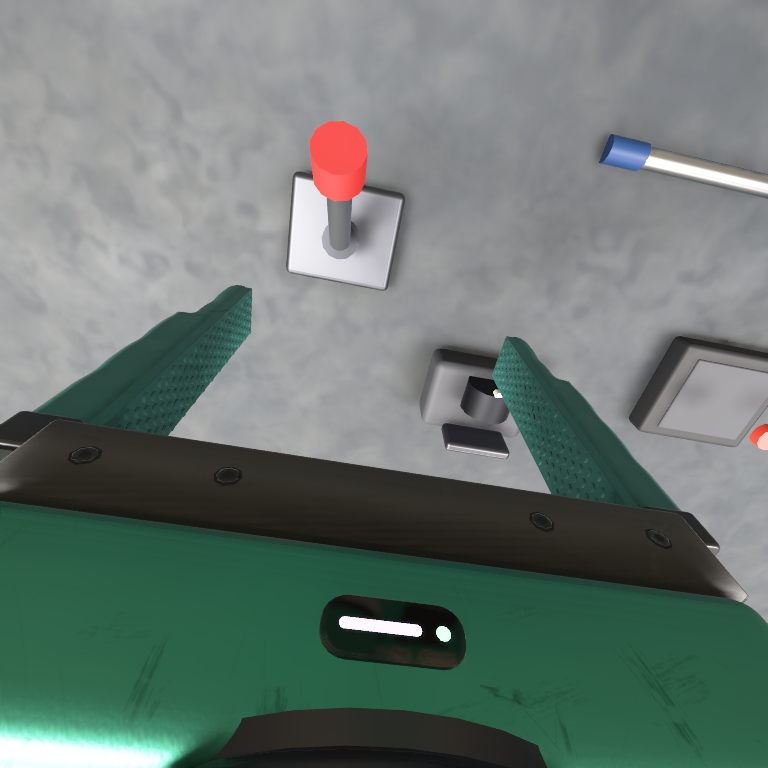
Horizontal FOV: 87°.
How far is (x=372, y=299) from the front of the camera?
0.370m

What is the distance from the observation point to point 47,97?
298 mm

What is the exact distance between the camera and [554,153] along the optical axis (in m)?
0.314

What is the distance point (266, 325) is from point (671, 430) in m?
0.418

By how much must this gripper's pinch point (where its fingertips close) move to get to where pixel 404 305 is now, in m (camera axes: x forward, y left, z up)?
(0.166, -0.022, 0.047)

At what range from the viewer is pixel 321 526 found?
0.065 m

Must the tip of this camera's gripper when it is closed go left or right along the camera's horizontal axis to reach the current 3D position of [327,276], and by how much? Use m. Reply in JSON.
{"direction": "left", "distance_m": 0.046}

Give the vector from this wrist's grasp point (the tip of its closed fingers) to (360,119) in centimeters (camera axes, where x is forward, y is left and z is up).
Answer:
(9.7, 1.5, 17.5)

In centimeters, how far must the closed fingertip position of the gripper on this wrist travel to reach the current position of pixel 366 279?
15.4

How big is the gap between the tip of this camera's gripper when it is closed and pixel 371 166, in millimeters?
185

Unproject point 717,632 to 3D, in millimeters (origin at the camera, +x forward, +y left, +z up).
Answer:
(61, -51, -38)

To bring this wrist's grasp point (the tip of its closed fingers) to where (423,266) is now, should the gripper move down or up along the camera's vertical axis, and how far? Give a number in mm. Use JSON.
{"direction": "up", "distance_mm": 79}

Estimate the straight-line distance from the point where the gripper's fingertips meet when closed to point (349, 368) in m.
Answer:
0.200

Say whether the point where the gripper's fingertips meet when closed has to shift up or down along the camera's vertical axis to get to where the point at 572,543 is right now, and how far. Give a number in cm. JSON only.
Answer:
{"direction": "down", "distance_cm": 5.5}

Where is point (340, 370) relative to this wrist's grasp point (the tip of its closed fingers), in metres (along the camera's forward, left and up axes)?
(0.198, 0.041, -0.012)

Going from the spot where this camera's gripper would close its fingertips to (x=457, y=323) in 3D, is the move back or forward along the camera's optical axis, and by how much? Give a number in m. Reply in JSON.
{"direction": "forward", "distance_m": 0.174}

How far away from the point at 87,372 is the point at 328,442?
0.837ft

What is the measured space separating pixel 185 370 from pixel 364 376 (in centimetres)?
28.0

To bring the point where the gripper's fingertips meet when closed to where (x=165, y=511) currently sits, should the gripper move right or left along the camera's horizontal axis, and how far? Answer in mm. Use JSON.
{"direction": "left", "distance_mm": 31}

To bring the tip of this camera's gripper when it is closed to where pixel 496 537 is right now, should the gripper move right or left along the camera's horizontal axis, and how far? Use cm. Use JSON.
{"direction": "right", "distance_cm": 2.3}
